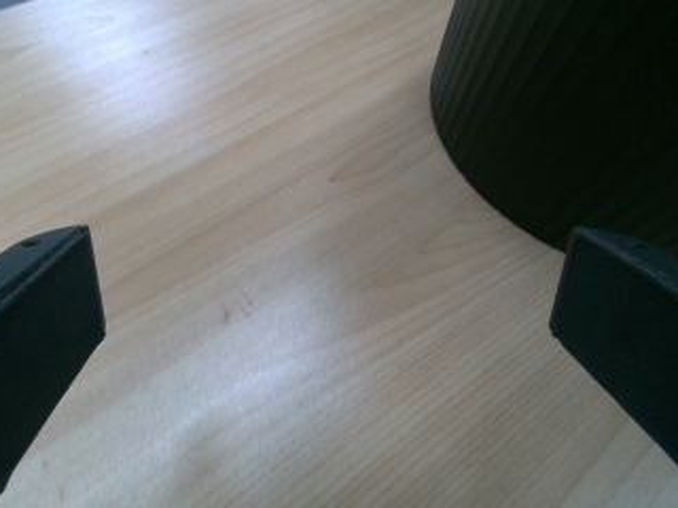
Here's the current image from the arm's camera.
Q1. What distance is the spot at [486, 238] from the camera at?
A1. About 22.7 cm.

Q2. For the log: distance between the spot at [560, 128] and the spot at [501, 322]?
A2. Best guess: 8.3 cm.

Q3. hey which is further back, the spot at [623, 60] or the spot at [560, 128]
A3. The farther one is the spot at [560, 128].

Q4. From this vantage point, how far off is the spot at [621, 87]?
A4. 16.4 cm.

